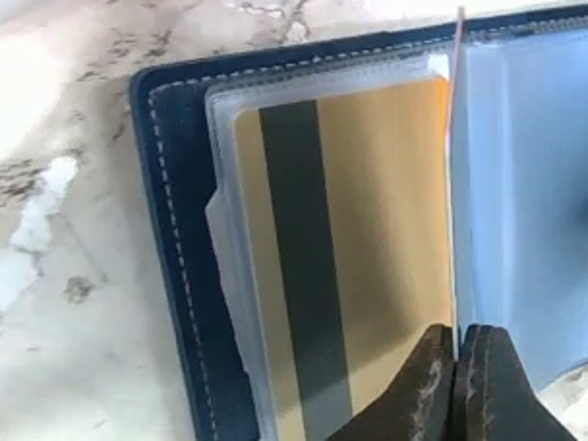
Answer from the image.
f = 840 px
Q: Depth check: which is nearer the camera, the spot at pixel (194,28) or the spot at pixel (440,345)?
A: the spot at pixel (440,345)
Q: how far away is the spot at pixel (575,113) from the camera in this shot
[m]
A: 0.211 m
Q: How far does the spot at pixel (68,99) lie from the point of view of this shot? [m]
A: 0.174 m
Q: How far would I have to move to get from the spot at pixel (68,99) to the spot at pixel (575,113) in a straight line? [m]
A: 0.120 m
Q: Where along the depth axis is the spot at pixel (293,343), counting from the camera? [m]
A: 0.188 m
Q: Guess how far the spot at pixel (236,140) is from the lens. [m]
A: 0.172 m
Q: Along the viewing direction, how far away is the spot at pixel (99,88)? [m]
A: 0.175 m
